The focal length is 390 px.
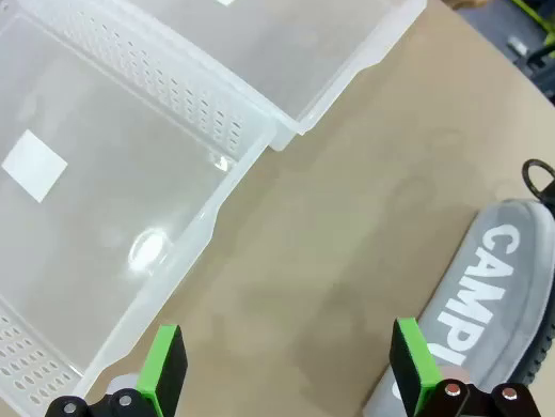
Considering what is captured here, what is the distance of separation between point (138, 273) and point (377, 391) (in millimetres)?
183

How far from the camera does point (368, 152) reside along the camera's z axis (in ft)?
0.936

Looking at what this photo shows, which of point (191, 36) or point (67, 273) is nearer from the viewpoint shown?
point (67, 273)

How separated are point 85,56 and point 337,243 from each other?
24.1 centimetres

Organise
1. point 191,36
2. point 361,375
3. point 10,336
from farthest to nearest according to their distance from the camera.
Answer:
point 191,36, point 361,375, point 10,336

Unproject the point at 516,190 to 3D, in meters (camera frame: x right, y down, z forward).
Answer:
(0.214, -0.017, 0.302)

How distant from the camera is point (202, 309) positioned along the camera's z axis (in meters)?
0.248

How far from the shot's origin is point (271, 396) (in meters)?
0.244

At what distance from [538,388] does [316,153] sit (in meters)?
0.296

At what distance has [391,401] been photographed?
0.228 m

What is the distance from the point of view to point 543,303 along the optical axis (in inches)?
7.35

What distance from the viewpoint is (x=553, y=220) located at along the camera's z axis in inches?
8.32

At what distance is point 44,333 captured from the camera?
226mm

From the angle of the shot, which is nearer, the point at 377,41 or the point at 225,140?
the point at 377,41

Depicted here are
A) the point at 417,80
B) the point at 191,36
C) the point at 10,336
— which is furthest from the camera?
the point at 417,80

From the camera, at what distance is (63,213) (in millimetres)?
243

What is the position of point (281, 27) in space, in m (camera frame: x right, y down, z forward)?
(0.003, -0.147, 0.291)

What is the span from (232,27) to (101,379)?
278mm

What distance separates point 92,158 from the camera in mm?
252

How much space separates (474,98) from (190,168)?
25.4 centimetres

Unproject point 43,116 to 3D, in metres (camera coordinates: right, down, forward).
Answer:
(-0.178, -0.071, 0.251)

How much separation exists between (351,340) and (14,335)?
0.234m

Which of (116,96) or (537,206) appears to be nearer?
(537,206)
